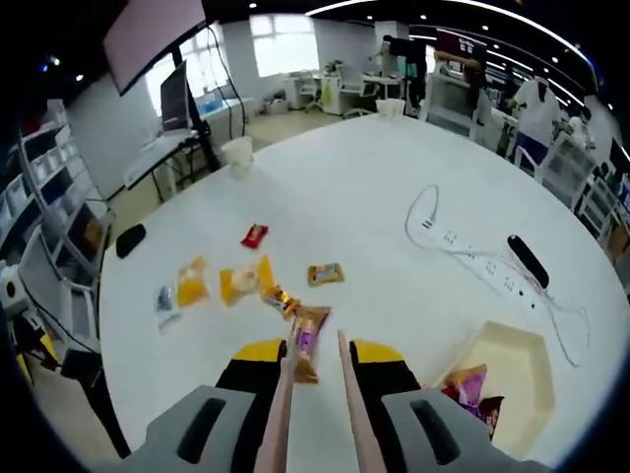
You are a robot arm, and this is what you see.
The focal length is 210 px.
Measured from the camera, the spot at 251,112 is 385 centimetres away.
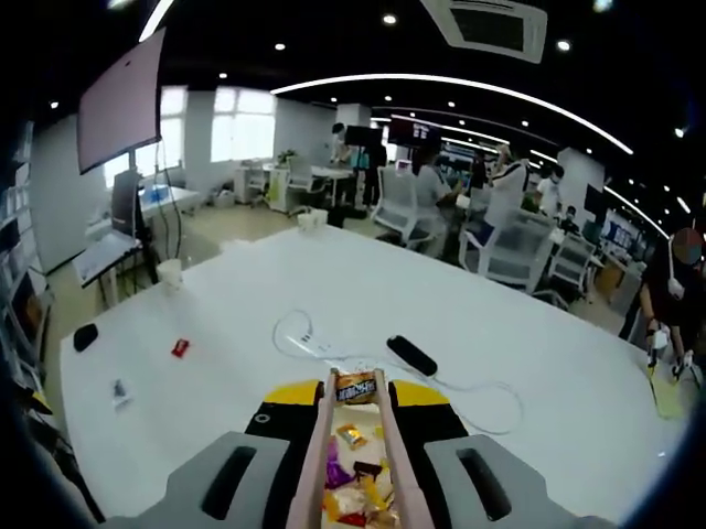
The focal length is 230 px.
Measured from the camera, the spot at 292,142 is 521 centimetres away.
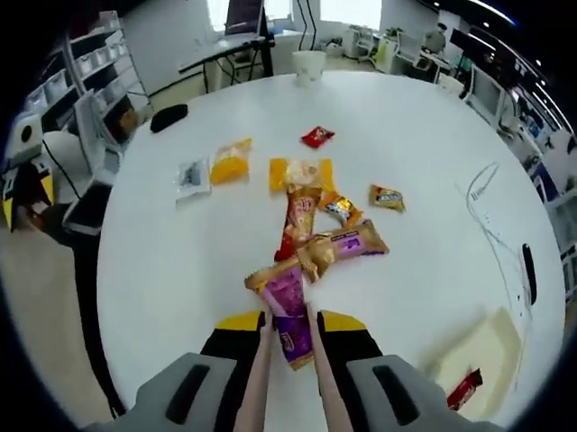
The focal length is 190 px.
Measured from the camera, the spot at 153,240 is 19 centimetres away.
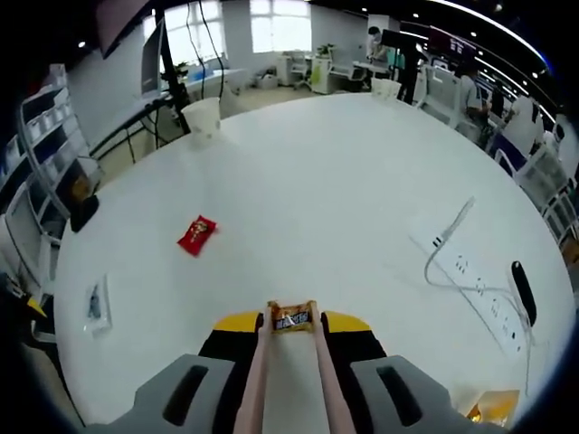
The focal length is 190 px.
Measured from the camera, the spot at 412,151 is 30 centimetres away.
